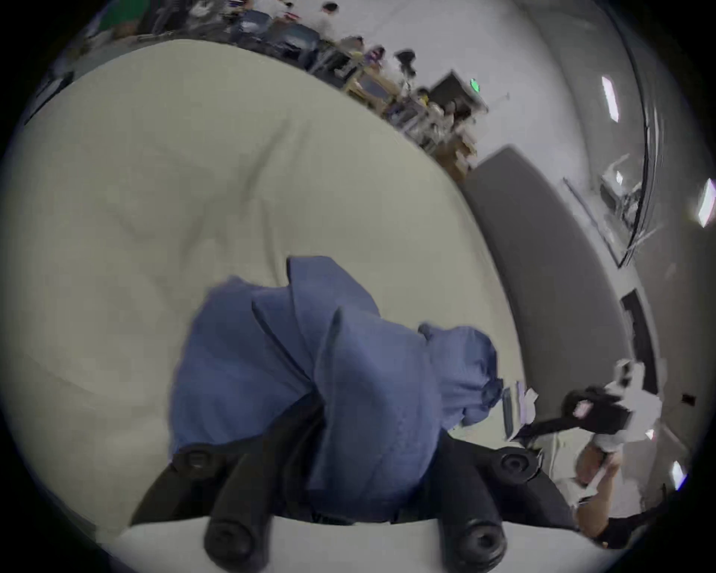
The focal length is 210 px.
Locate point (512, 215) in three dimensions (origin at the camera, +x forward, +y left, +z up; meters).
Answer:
(0.849, -0.777, 0.364)

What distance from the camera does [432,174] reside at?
0.950 m

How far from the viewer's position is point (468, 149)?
447.7cm

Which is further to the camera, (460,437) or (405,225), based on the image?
(405,225)

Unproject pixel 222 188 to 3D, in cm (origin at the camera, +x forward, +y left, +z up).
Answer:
(22.0, 17.7, 12.8)

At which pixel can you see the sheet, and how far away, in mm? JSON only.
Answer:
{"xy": [194, 175], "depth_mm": 199}

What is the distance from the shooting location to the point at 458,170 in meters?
4.255

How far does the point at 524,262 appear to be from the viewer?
2.483 ft

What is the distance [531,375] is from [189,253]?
3.396 ft

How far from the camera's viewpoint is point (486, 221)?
3.203 feet

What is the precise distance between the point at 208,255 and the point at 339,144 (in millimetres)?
449

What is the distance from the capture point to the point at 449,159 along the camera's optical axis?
4375 millimetres

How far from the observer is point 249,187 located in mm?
248

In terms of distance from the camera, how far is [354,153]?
0.491 metres

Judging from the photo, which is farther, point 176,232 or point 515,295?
point 515,295

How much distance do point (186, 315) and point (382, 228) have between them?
1.158 feet

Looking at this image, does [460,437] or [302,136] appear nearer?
[460,437]

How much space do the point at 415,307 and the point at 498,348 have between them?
16.13 inches
